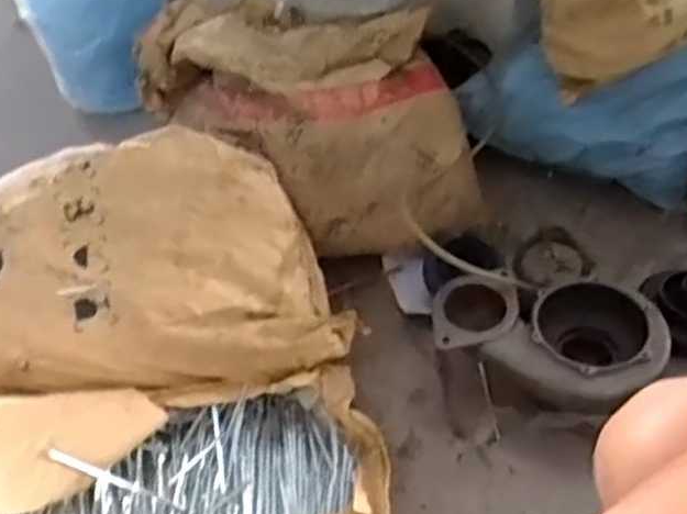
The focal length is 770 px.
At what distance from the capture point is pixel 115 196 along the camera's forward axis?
961 mm

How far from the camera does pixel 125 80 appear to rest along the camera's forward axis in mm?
1427

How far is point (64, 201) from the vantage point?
95.9 cm

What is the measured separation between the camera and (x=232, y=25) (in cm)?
108.6

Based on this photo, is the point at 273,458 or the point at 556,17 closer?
the point at 273,458

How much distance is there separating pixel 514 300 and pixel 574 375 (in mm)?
119

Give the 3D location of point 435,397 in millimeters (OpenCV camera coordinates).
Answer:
(119, 180, 988)

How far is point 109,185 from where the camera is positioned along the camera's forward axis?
96.0cm

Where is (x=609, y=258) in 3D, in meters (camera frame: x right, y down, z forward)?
(0.401, 0.002, 1.150)

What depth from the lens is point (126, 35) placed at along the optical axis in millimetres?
1365

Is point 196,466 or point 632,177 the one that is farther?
point 632,177

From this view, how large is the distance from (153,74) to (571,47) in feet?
2.153

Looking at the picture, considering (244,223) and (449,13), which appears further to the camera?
(449,13)

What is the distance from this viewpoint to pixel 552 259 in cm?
115.2

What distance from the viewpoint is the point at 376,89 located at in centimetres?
103.9

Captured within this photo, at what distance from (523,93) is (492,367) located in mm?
437

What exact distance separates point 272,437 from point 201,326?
177 millimetres

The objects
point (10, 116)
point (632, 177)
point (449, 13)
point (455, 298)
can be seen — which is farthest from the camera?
point (10, 116)

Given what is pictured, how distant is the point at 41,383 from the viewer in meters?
0.923

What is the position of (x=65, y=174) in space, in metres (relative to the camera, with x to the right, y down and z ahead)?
(-0.347, -0.104, 0.961)

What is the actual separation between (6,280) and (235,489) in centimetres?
36.7

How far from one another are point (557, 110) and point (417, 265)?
31.5 centimetres

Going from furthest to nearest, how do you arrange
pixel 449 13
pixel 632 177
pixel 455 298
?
pixel 449 13 → pixel 632 177 → pixel 455 298
